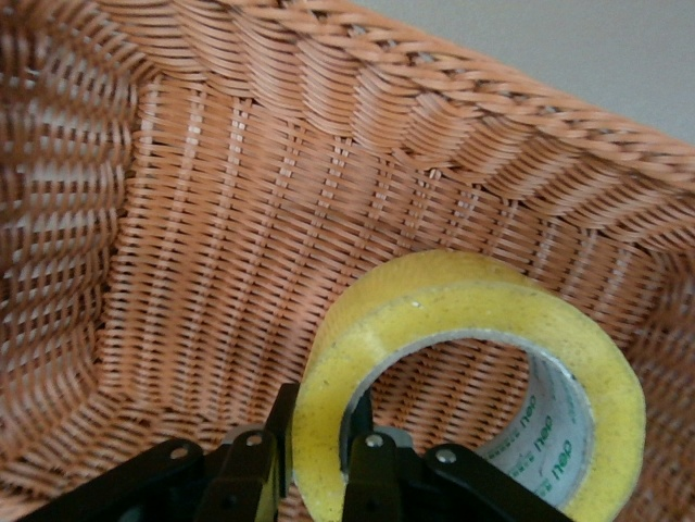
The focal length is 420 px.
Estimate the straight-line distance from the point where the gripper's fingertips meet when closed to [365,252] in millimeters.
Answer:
87

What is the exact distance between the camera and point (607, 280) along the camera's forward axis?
22.0 cm

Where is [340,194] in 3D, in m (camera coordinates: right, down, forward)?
(-0.005, -0.035, 0.206)

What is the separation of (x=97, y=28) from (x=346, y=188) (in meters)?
0.12

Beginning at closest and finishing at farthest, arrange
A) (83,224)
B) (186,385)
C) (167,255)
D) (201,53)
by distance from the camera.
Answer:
1. (201,53)
2. (83,224)
3. (167,255)
4. (186,385)

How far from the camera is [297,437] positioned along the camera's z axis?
5.16 inches

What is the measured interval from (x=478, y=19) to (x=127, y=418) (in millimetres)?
269

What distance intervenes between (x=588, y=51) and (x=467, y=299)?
0.511ft

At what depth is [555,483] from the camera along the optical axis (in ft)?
0.46

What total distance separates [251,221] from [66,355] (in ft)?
0.38

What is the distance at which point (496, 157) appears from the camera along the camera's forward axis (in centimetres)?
17.7

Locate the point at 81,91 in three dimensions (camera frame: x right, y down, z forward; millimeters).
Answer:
(-108, -70, 168)

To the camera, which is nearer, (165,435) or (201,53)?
(201,53)

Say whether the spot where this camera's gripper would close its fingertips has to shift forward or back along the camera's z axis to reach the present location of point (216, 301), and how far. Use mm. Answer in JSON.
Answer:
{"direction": "forward", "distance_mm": 56}

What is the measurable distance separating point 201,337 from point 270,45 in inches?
5.85

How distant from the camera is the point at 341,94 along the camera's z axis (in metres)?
0.17

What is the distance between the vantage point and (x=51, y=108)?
0.526 ft

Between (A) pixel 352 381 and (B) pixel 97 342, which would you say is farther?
(B) pixel 97 342

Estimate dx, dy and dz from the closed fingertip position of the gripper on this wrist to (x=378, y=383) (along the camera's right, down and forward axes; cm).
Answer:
(2.6, 0.3, 7.0)

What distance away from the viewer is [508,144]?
6.52 inches

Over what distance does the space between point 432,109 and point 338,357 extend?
9.8 cm

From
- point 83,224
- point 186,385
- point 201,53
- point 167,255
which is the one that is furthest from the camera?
point 186,385

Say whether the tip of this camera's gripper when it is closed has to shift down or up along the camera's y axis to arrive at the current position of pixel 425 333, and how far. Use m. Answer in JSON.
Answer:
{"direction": "up", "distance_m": 0.043}

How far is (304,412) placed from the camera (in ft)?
0.42

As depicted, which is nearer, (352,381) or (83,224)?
(352,381)

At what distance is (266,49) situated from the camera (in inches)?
6.07

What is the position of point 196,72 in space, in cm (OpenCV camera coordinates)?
(-6.8, -8.5, 18.3)
